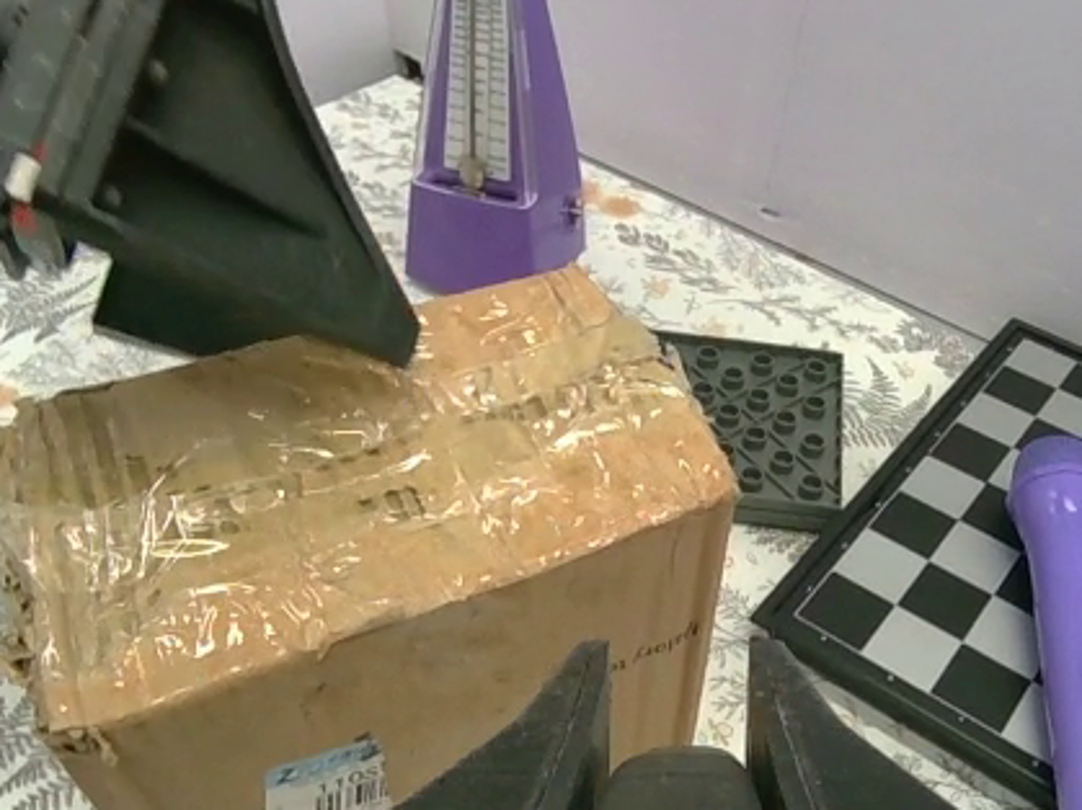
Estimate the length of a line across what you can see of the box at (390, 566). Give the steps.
Actual span ≈ 16.5 cm
Endpoints: (6, 663), (732, 481)
Span in the image = √((732 - 6)² + (663 - 481)²) = 748 px
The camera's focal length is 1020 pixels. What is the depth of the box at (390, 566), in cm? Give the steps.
Distance from the camera = focal length · actual span / span in the image = 1020 · 16.5 / 748 = 22.5 cm
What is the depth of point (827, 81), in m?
0.67
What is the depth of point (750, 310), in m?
0.67
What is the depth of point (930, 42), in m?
0.61
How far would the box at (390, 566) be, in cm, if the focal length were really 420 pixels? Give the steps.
Distance from the camera = focal length · actual span / span in the image = 420 · 16.5 / 748 = 9.3 cm
